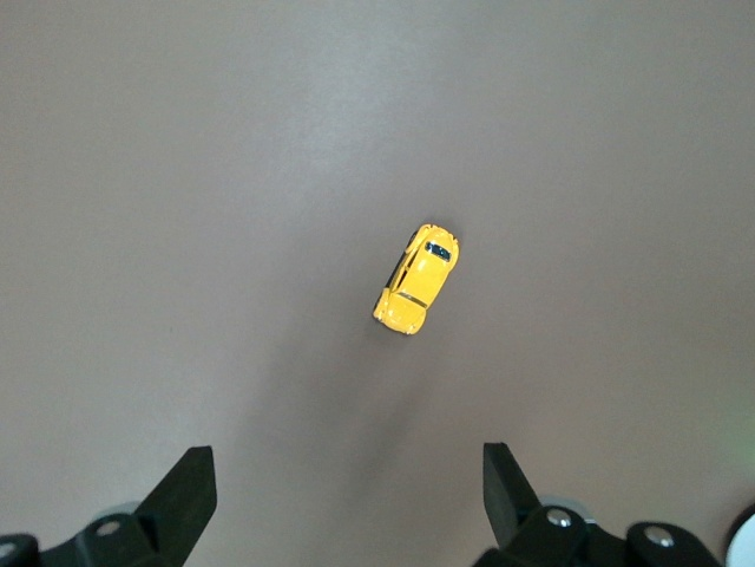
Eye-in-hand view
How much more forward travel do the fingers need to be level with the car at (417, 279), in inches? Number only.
10.1
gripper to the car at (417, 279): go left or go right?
right
